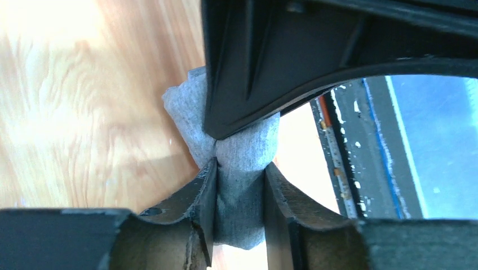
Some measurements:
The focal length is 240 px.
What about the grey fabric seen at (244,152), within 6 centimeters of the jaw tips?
yes
